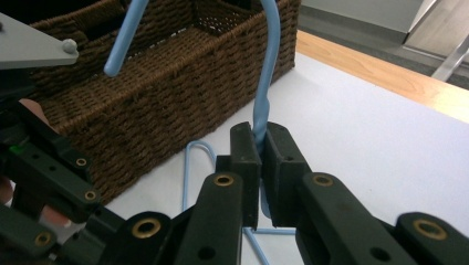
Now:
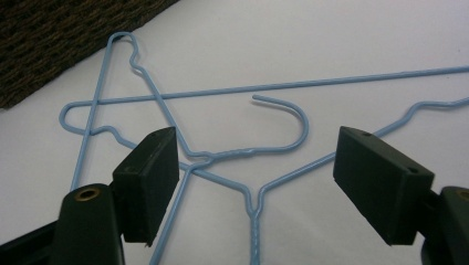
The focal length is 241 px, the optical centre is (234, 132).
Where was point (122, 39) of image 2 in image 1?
[195, 146]
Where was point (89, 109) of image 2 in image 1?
hidden
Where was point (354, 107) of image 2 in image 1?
out of view
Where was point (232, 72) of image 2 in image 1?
hidden
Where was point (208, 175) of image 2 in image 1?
out of view
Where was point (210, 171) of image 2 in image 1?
out of view
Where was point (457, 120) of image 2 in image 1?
out of view
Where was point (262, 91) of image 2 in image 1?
hidden
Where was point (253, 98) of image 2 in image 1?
hidden
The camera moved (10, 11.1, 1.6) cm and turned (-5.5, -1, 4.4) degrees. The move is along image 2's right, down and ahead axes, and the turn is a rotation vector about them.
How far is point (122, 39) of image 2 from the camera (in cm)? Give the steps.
Same point in image 1: (195, 146)
Lens distortion: small
Without the rotation = (195, 146) rotated by (5.5, 1, -4.4) degrees = (200, 126)
Disparity in y = 126 - 39 = 87 px
Pixels from centre = 126 - 132 = -6 px
Depth = (focal length × move down - pixels from centre × move ahead) / disparity = (241 × 11.1 - (-6) × 1.6) / 87 = (2675.1 - (-9.6)) / 87 = 2684.7 / 87 = 30.9 cm
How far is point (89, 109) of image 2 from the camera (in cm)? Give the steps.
Same point in image 1: hidden, so can't triangulate
Depth ≈ 25.0 cm
